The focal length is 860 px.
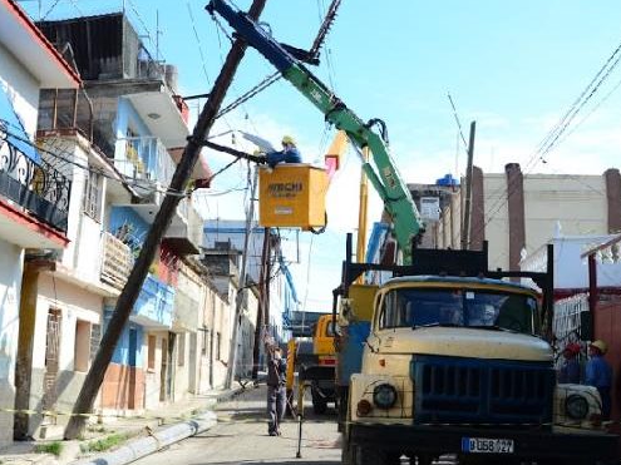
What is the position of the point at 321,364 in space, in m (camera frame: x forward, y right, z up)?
(23.41, 0.31, -3.57)

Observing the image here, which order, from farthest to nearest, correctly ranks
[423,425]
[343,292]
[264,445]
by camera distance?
1. [264,445]
2. [343,292]
3. [423,425]

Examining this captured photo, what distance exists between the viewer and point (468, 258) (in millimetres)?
10776

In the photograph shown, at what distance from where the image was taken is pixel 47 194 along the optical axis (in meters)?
15.5

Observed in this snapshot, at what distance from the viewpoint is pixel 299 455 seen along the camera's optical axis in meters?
14.6

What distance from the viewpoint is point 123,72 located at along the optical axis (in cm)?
2302

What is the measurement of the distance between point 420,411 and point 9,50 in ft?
33.6

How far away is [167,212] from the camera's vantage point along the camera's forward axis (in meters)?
15.3

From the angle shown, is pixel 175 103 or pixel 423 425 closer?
pixel 423 425

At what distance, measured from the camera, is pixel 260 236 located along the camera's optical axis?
71829mm

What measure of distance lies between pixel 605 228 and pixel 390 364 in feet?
100.0

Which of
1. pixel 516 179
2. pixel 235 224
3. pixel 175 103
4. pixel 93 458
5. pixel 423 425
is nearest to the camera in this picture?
pixel 423 425

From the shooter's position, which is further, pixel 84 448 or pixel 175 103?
pixel 175 103

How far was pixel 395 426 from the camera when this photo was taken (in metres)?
7.75

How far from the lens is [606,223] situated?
36.6 metres

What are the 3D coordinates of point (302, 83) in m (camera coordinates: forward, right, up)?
(15.06, -0.13, 2.61)

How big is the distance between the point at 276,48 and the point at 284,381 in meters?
7.68

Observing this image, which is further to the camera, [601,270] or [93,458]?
[601,270]

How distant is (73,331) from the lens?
64.2 feet

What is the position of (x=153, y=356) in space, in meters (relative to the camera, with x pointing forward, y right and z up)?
(28.08, -5.05, -4.01)

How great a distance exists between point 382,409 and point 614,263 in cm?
1309

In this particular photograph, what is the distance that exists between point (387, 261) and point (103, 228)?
7.83 m

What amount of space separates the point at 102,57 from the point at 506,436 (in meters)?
18.4
